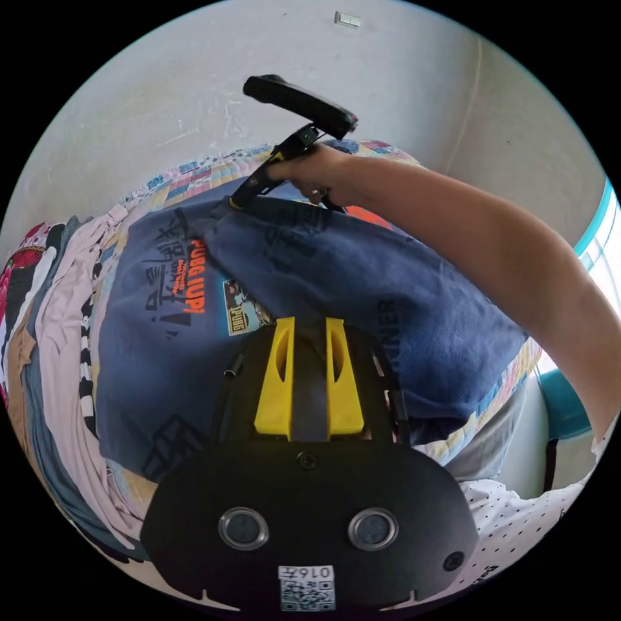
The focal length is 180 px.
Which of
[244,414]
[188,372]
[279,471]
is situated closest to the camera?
[279,471]

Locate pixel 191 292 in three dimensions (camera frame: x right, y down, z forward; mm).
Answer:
(-137, -27, 175)

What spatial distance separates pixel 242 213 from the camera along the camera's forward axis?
0.220 m

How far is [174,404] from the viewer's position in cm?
12.0

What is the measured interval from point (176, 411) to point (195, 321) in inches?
3.46

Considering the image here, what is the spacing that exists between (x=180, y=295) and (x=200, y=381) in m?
0.103

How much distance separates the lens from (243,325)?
159 mm

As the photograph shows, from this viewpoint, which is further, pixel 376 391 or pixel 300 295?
pixel 300 295

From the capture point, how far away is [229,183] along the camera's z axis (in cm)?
29.6

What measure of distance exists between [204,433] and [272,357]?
0.101 meters

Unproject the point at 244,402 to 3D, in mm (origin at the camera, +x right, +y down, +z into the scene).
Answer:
(-29, 36, 68)

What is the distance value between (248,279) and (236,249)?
0.052 m

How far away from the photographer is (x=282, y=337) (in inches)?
4.04

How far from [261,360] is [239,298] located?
0.345 ft

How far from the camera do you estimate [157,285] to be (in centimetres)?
17.8

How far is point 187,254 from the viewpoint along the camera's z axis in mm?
206

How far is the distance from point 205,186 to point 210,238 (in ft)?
0.858

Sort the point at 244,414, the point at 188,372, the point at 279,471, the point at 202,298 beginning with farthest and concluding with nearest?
1. the point at 202,298
2. the point at 188,372
3. the point at 244,414
4. the point at 279,471

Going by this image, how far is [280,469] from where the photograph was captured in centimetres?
4.3

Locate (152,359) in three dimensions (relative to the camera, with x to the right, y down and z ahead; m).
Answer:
(-0.164, 0.044, 0.138)

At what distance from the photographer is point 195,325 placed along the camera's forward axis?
157 mm

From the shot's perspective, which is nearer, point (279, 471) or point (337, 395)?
point (279, 471)

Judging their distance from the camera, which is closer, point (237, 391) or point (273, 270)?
point (237, 391)
